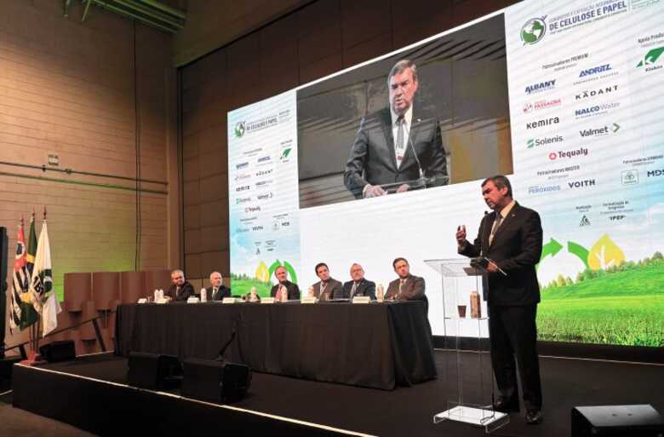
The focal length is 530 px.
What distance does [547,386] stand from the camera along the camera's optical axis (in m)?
3.51

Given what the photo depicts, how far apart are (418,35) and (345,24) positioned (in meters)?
1.25

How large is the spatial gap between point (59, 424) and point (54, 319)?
169 cm

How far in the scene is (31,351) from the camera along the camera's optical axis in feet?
18.8

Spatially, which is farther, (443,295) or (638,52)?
(638,52)

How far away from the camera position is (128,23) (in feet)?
29.1

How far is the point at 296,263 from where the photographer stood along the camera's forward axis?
23.0 feet

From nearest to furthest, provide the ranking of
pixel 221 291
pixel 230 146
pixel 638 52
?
pixel 638 52
pixel 221 291
pixel 230 146

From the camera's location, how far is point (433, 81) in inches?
227

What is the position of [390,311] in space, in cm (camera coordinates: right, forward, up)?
(37, 343, -60)

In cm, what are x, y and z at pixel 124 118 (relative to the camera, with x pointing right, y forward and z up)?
(-339, 871, 163)

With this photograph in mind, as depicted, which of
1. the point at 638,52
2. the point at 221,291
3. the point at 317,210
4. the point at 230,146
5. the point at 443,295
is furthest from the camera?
the point at 230,146

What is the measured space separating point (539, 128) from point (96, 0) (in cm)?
688

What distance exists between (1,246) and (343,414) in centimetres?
551

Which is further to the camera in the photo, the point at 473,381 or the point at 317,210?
the point at 317,210

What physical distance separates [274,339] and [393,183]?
2.54 m

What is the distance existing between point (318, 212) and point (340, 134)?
3.35ft

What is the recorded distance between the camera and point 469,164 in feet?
17.6

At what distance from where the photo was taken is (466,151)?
5.43 meters

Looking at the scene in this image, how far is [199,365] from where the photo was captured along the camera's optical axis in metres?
3.34

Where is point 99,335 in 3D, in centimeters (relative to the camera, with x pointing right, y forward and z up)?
(-312, 716, -156)

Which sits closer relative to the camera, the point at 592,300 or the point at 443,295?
the point at 443,295

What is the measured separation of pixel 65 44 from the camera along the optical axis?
315 inches
